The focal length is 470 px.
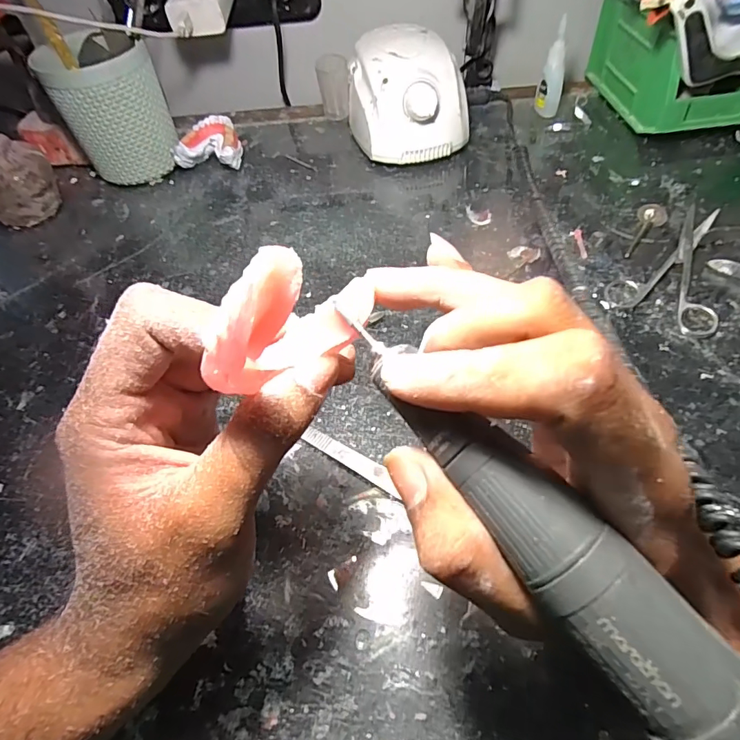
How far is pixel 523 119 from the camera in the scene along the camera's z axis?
512 mm

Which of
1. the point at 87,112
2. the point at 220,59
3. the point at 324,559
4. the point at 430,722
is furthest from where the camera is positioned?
the point at 220,59

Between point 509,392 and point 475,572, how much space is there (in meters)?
0.050

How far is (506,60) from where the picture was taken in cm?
53.8

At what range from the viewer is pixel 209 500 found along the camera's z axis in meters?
0.136

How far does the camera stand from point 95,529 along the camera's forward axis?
14.2 cm

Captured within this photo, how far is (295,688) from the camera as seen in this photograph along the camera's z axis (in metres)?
0.214

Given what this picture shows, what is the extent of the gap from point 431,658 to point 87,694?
0.141 m

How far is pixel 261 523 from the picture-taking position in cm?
25.9

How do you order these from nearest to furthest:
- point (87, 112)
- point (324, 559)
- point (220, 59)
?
point (324, 559) < point (87, 112) < point (220, 59)

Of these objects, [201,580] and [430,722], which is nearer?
[201,580]

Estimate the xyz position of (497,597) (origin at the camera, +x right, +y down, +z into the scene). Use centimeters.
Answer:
(3.3, 6.0, 12.2)

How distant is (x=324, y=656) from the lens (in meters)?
0.220

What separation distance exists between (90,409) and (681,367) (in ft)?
1.077

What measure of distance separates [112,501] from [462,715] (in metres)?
0.176

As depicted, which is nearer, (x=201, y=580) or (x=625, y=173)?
(x=201, y=580)

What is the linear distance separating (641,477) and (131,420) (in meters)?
0.141

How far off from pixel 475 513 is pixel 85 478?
0.116 m

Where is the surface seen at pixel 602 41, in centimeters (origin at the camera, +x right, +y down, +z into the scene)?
(25.3, -35.8, 50.9)

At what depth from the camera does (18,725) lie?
0.149m

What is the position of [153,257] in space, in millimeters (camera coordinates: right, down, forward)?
(-186, -97, 402)

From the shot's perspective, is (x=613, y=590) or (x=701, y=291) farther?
(x=701, y=291)

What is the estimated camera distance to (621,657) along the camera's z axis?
10.5 centimetres
